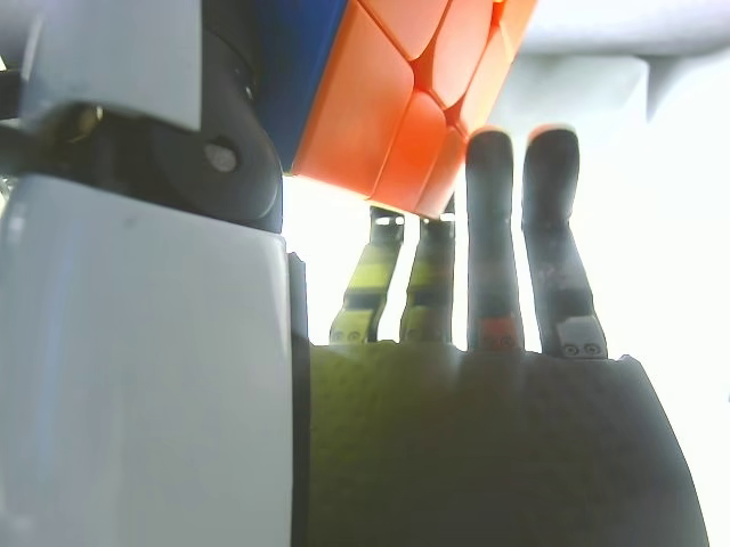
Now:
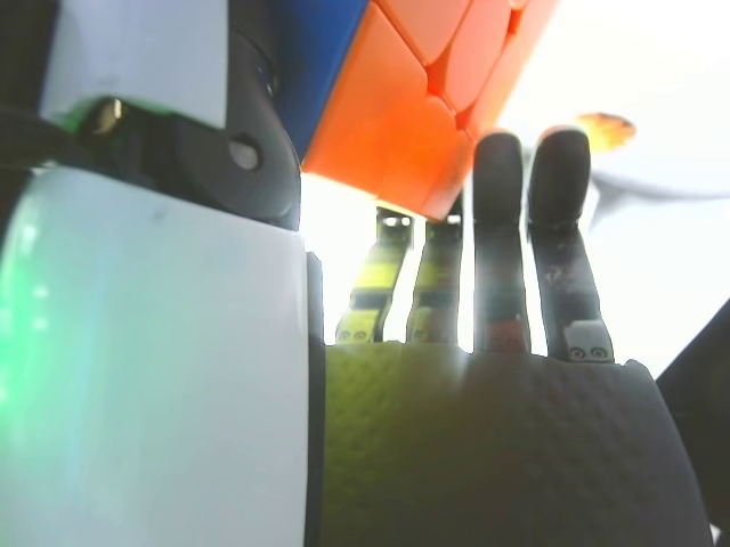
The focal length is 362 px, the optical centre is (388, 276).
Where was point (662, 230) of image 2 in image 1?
[701, 86]
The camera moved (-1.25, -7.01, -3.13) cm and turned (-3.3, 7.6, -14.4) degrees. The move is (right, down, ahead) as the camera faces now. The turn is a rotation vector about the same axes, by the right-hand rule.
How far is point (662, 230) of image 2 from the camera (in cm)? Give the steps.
Same point in image 1: (701, 86)
Lens distortion: too large to triangulate
Estimated depth ≈ 36.2 cm
